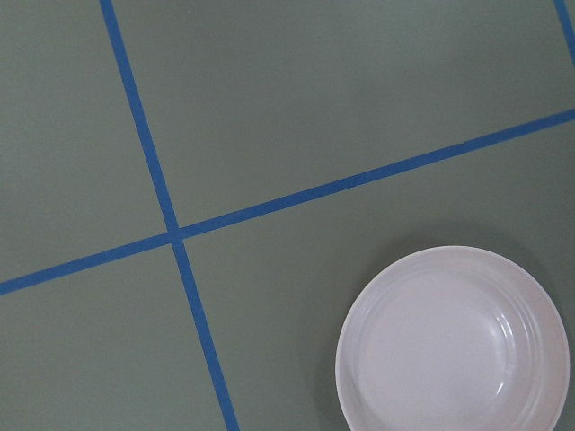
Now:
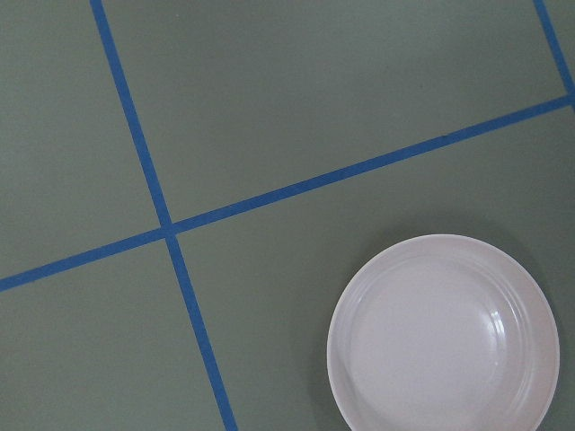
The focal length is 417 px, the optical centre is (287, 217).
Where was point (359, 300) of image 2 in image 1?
[369, 311]
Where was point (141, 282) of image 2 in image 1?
[146, 287]
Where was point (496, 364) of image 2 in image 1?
[504, 377]
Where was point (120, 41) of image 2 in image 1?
[128, 37]
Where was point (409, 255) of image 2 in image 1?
[421, 266]
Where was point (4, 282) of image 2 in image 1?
[5, 285]
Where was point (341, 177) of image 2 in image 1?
[353, 184]
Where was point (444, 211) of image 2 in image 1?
[457, 221]
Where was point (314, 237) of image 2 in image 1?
[324, 245]
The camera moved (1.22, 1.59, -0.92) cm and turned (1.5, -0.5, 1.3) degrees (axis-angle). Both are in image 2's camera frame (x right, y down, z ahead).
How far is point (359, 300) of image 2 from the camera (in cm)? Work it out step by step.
In image 1: (369, 311)
Lens distortion: small
With the camera's turn undone = (369, 311) rotated by (-1.5, 0.5, -1.3) degrees = (376, 321)
Parallax in y = 321 − 300 = 21 px
Pixels from centre = 321 − 217 = 104 px
Depth = (focal length × move down − pixels from centre × move ahead) ÷ parallax = (417 × 1.59 − 104 × (-0.92)) ÷ 21 = (663.03 − (-95.68)) ÷ 21 = 758.71 ÷ 21 = 36.1 cm
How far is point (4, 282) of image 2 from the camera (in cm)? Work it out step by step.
In image 1: (5, 285)
Lens distortion: small
With the camera's turn undone = (5, 285) rotated by (-1.5, 0.5, -1.3) degrees = (11, 302)
Parallax in y = 302 − 282 = 20 px
Pixels from centre = 302 − 217 = 85 px
Depth = (focal length × move down − pixels from centre × move ahead) ÷ parallax = (417 × 1.59 − 85 × (-0.92)) ÷ 20 = (663.03 − (-78.2)) ÷ 20 = 741.23 ÷ 20 = 37.1 cm
